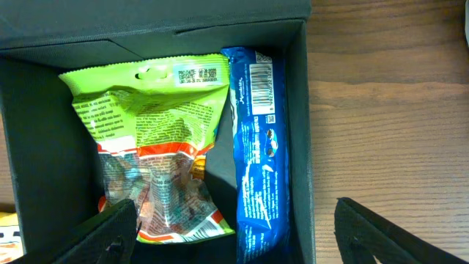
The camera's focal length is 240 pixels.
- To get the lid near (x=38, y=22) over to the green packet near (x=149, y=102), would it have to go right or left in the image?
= right
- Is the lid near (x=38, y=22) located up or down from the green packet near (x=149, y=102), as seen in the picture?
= up
